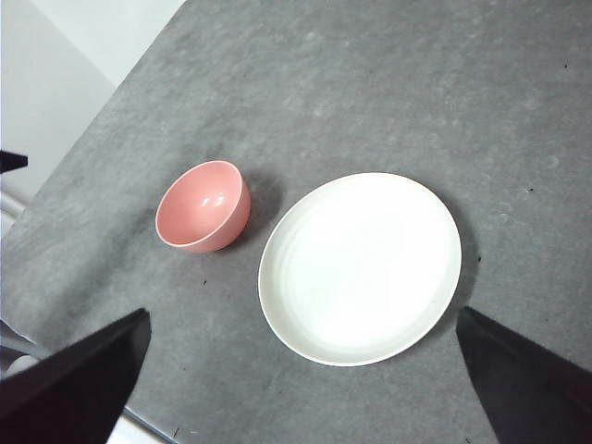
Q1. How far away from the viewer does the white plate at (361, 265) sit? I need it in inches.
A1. Roughly 16.3 inches.

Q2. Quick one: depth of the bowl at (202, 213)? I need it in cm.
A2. Roughly 54.5 centimeters.

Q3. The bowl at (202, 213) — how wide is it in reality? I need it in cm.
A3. Roughly 11.7 centimeters.

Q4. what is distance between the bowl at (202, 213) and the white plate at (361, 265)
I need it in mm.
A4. Roughly 237 millimeters.

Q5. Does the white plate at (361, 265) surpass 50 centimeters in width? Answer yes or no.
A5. No.

